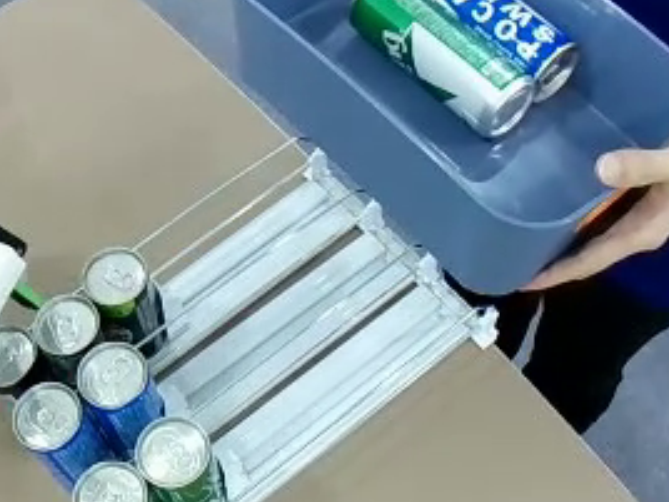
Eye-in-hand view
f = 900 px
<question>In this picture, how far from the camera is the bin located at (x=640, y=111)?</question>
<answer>61.2 cm</answer>
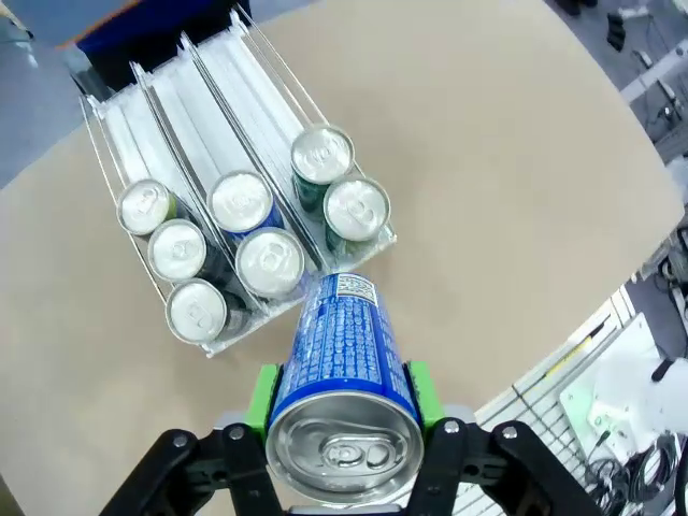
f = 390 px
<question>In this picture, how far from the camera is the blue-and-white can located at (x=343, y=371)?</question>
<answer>12.3 cm</answer>
